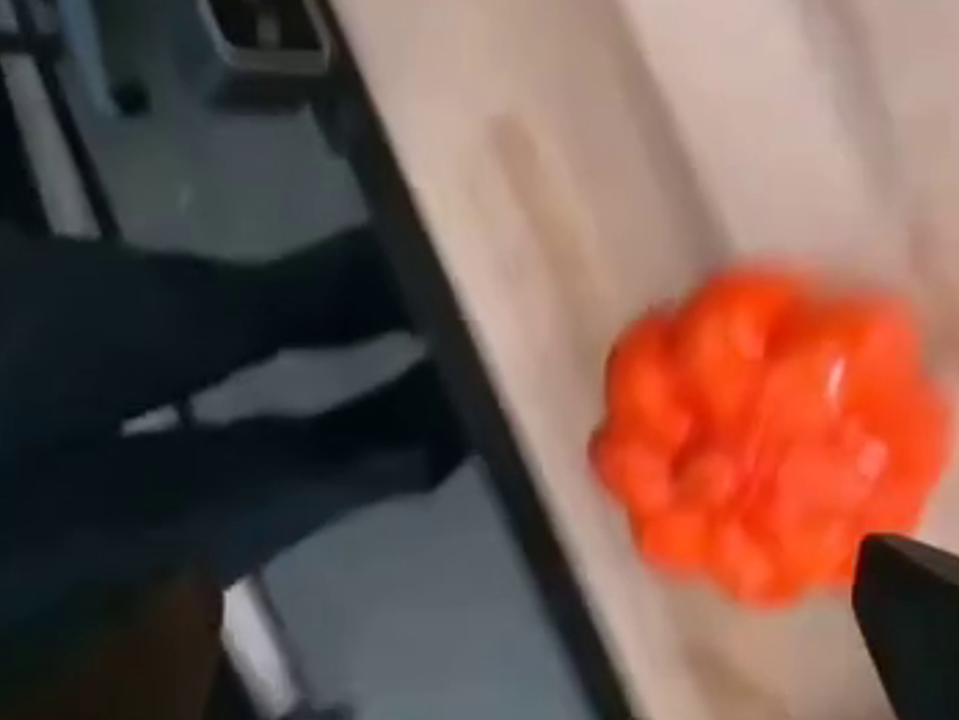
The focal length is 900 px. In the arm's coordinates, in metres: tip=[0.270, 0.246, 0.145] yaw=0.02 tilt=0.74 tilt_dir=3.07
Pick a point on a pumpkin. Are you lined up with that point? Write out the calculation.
Pumpkin: pixel (775, 431)
Going straight down, the gripper lands at: (872, 403)
Error right in the picture ≈ -0.015 m
Error up in the picture ≈ -0.007 m
Picture right, in the arm's axes = (cos(yaw), sin(yaw)) = (cos(0.02), sin(0.02)) = (1.000, 0.020)
Picture up, in the arm's axes = (-sin(yaw), cos(yaw)) = (-0.020, 1.000)
Move = error right × picture right + error up × picture up = -0.015 × (1.000, 0.020) + (-0.007) × (-0.020, 1.000) = (-0.015, -0.007) m
Target = tip + move = (0.270, 0.246) + (-0.015, -0.007) = (0.255, 0.239) m
Distance to move = √((-0.015)² + (-0.007)²) = 0.017 m
Lined up (within 0.02 m)? 0.017 < 0.02, so yes
